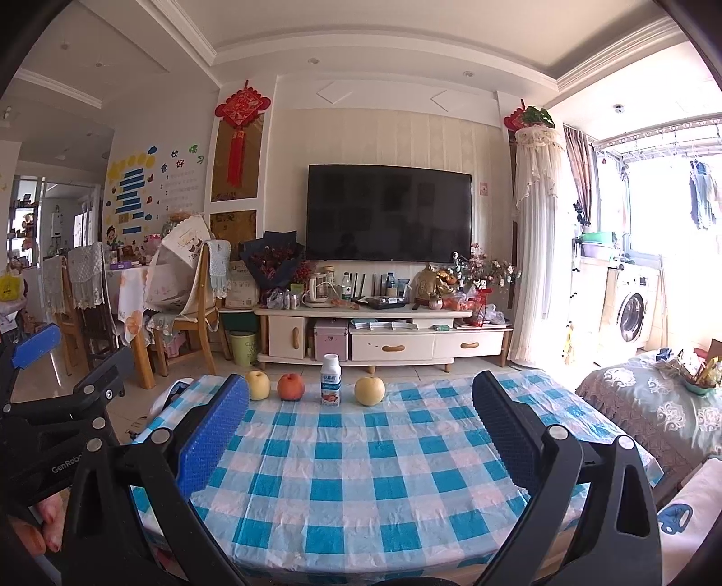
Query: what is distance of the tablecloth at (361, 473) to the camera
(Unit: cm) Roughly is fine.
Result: 45 centimetres
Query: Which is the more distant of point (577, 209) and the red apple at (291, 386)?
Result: point (577, 209)
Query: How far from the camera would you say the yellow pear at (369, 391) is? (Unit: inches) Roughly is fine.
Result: 27 inches
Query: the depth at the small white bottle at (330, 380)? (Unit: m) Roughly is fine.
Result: 0.68 metres
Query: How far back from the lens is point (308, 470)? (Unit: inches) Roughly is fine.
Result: 18 inches
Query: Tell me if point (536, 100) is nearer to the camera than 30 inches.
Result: no
